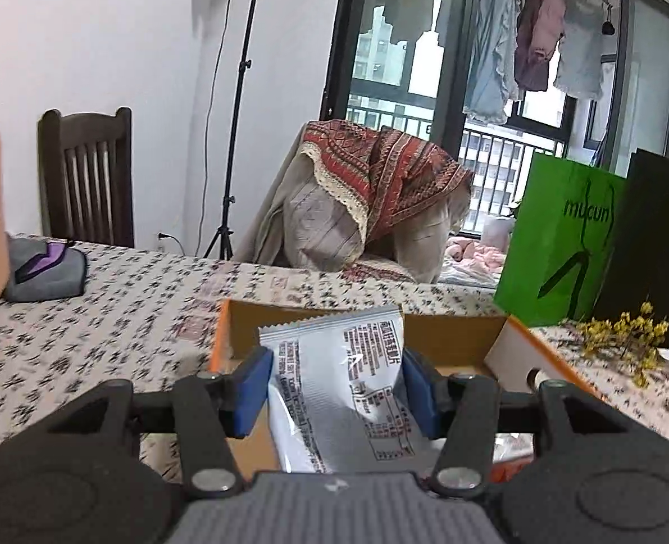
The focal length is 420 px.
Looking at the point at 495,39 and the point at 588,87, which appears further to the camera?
the point at 588,87

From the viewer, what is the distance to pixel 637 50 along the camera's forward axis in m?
1.873

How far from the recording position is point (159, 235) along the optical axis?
155.2 cm

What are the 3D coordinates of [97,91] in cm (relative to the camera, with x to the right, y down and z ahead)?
(-59.3, -44.1, 85.6)

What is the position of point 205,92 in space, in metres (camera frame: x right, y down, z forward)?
(-0.554, -0.764, 1.628)

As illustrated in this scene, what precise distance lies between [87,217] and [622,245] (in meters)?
1.115

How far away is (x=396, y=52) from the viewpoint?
194.4 centimetres

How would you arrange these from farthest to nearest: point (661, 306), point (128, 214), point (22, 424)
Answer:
point (128, 214) > point (661, 306) > point (22, 424)

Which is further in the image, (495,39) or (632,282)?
(495,39)

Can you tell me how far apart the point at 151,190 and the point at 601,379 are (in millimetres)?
1450

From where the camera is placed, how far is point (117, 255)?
62.7 cm

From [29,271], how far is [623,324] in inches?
33.34

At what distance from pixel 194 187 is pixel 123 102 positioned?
29.49 inches

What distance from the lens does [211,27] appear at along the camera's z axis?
1505 millimetres

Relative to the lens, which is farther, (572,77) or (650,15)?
(572,77)

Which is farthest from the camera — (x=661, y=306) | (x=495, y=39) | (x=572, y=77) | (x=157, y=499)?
(x=572, y=77)

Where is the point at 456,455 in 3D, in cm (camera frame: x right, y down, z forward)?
(2.2, 3.3, 6.9)

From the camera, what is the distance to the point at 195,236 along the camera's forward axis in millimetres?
1829

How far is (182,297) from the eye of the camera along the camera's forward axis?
1.777ft

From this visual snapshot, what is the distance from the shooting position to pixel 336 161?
1.171 meters

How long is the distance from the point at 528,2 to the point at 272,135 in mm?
2038

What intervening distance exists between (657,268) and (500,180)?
332.1cm

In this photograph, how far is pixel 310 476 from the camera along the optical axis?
6.3 centimetres
